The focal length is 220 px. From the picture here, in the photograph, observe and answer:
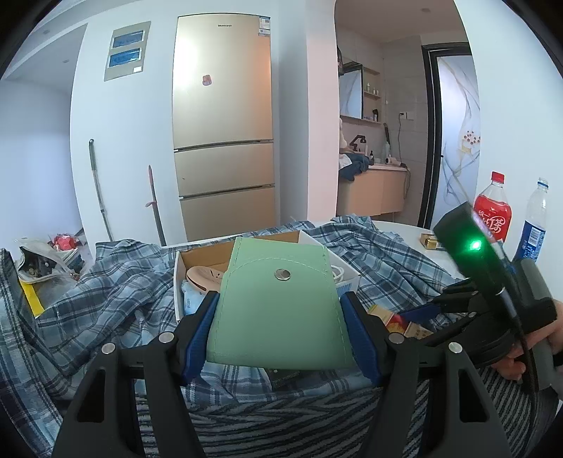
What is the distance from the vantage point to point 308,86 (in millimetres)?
1085

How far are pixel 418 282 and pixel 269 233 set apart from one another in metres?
0.34

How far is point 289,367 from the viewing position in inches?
3.35

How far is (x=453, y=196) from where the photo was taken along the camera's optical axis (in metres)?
1.45

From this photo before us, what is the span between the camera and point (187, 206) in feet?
3.38

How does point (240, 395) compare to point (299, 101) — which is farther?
point (299, 101)

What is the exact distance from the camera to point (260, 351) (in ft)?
0.29

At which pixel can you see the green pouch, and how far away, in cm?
(278, 303), 11.0 cm

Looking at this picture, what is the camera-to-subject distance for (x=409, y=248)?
0.35 metres

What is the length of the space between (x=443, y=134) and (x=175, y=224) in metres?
2.43

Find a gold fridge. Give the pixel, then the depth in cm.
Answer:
(223, 141), 98.1 cm

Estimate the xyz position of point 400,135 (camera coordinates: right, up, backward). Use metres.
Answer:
(1.193, 1.020, -1.748)

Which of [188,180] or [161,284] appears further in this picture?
[188,180]

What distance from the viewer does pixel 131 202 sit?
1305mm

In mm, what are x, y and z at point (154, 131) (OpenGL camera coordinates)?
(-895, 748, -1195)

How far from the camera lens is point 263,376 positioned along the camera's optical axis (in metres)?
0.18

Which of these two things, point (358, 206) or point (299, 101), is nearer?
point (299, 101)

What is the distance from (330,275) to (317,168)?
1289 mm

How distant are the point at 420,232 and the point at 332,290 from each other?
54.9 centimetres
